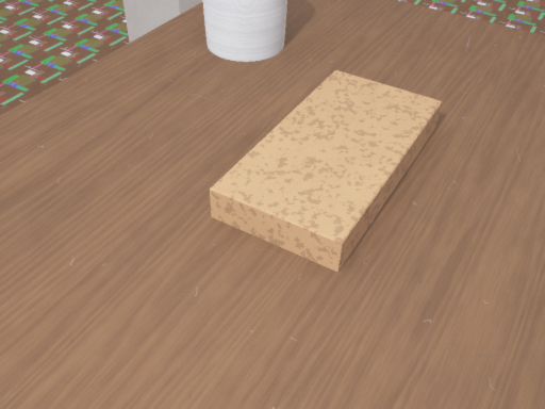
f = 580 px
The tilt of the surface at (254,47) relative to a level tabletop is 88°.
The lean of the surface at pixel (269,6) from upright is 1°.
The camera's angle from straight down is 48°.
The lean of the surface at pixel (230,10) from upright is 1°.
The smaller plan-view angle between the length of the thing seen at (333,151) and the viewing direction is 29°.
